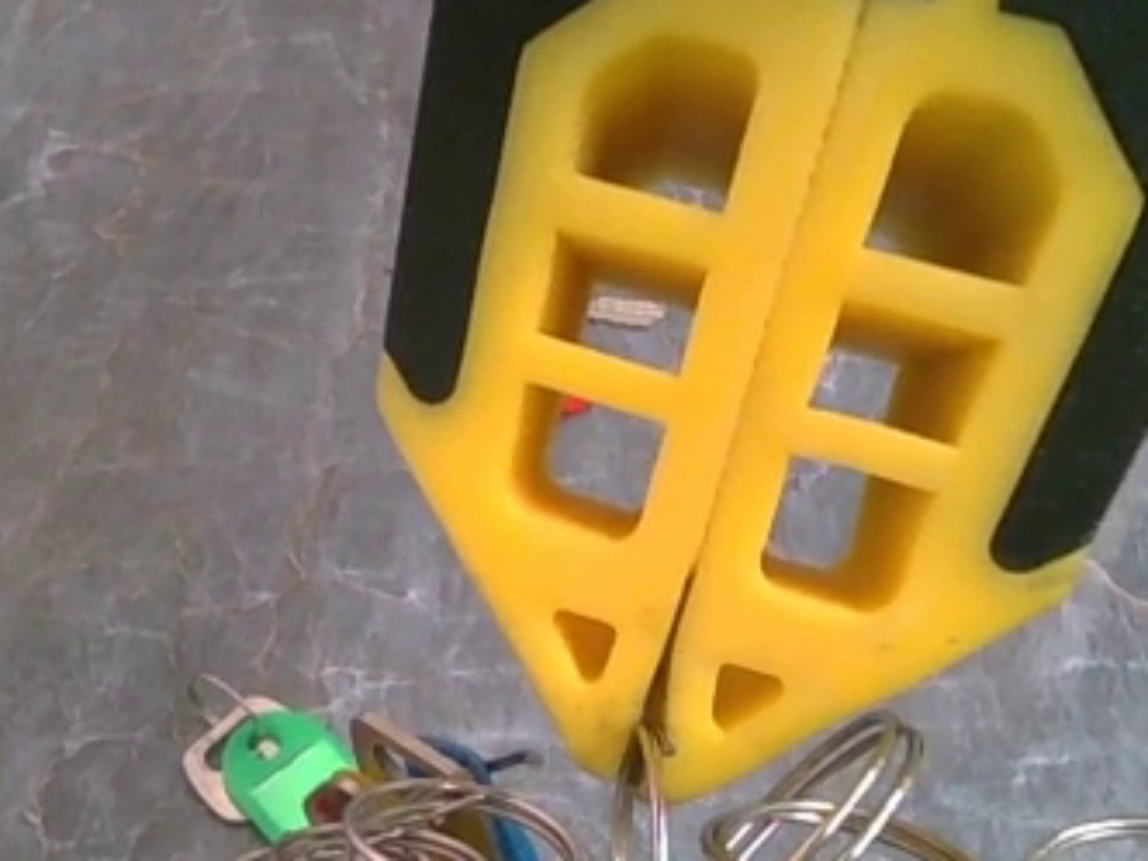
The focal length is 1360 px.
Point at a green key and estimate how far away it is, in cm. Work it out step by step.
Location: (285, 755)
Edges: (242, 808), (328, 722)
Size in pixels = √((328 - 242)² + (808 - 722)²) = 122 px
Physical size ≈ 2.3 cm
Distance = focal length × physical size / size in pixels = 1360 × 2.3 / 122 = 25.6 cm
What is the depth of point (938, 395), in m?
0.093
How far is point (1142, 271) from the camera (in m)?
0.081
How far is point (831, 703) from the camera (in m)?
0.099
